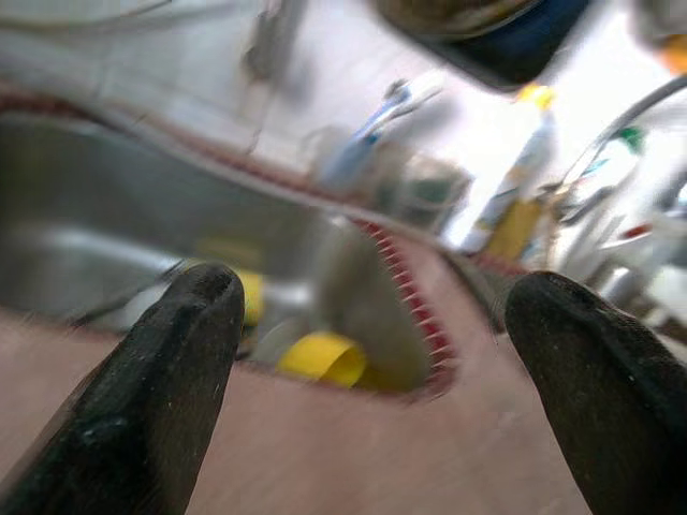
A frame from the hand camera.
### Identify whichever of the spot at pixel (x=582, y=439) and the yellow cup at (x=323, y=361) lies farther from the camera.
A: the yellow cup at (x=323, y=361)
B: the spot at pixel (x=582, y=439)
A

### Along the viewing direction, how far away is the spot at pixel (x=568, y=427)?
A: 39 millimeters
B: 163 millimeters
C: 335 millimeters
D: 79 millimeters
D

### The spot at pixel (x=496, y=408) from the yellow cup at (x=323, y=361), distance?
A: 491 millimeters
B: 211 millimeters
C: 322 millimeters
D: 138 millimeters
D

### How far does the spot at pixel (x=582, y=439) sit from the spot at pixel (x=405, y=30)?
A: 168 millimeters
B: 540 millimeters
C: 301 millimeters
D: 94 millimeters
B

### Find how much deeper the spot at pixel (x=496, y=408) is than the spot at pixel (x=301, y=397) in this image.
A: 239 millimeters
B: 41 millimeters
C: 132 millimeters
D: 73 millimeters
D

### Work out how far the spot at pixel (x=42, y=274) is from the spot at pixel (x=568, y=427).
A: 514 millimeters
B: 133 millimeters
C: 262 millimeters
A

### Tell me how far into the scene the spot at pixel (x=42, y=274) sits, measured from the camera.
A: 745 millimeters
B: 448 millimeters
B

